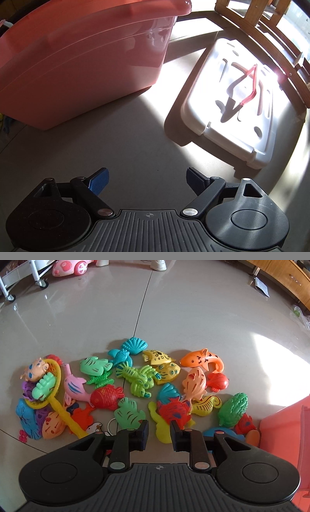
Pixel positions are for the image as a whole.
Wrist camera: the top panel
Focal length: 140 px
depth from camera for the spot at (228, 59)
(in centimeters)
Somewhere near 24.6 centimeters.
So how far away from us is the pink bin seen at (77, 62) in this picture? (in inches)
Close to 4.6 inches.
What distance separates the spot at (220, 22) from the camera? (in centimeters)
About 32.6 centimeters from the camera.
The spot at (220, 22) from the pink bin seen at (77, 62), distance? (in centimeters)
My estimate is 48.5 centimeters.
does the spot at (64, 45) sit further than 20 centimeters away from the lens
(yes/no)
no
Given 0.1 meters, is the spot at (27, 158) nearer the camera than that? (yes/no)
no
